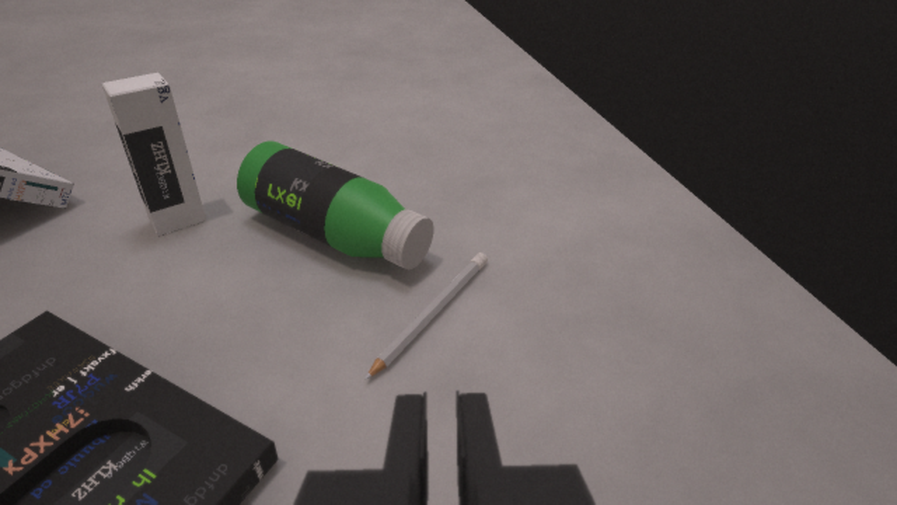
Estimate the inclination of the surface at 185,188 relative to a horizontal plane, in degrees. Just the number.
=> 90
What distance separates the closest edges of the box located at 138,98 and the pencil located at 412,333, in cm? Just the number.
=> 15.3
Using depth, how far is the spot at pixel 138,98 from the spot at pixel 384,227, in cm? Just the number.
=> 14.0
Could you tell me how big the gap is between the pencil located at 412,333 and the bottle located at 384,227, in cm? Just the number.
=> 2.1
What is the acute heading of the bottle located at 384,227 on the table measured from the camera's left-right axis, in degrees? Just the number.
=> 33
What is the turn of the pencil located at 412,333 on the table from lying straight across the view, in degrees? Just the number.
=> 57
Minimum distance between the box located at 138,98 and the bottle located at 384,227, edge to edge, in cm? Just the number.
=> 2.2
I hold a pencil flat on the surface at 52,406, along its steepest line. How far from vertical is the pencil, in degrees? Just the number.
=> 90
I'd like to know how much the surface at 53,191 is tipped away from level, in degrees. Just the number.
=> 90
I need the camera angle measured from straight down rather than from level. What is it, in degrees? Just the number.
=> 51
